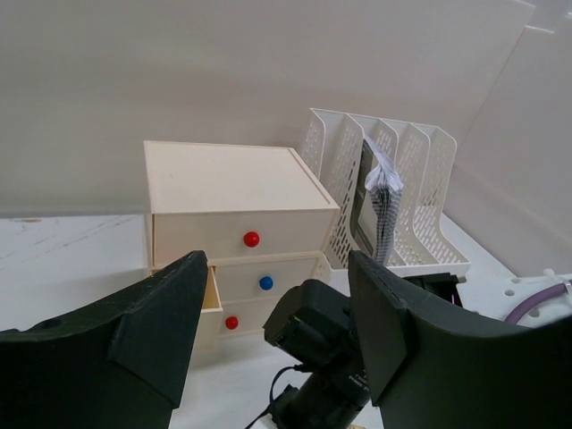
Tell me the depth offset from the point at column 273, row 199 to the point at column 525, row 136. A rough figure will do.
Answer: 402 mm, approximately.
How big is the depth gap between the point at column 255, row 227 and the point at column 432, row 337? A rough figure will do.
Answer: Around 354 mm deeper.
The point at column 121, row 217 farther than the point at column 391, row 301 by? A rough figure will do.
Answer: About 612 mm further away.
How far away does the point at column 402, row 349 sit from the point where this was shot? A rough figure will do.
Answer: It's about 79 mm away.
